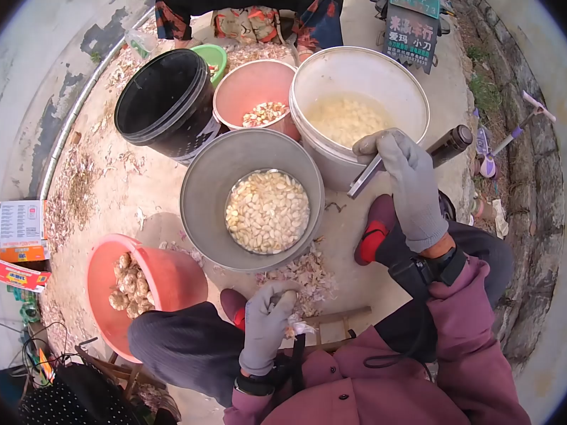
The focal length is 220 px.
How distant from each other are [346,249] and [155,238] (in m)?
0.73

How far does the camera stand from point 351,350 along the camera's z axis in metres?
0.34

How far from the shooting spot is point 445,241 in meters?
0.19

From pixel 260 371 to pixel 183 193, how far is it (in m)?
0.37

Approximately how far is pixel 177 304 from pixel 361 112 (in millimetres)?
775

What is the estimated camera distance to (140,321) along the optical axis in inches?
9.87

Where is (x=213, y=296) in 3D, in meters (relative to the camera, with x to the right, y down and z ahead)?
(-0.253, 0.304, 0.719)

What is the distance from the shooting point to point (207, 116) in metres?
0.56

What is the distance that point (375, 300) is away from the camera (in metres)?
0.64

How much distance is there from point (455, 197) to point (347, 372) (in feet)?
2.54

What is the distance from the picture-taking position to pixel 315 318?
2.161 feet

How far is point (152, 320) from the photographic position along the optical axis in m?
0.26

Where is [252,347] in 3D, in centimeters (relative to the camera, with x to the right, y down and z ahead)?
(-4.4, 19.2, 26.6)

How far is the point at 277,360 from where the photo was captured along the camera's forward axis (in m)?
0.30

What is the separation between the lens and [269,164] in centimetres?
61.6

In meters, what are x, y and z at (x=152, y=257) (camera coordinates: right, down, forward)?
(-0.329, 0.112, 0.472)

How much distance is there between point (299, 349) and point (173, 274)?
385mm
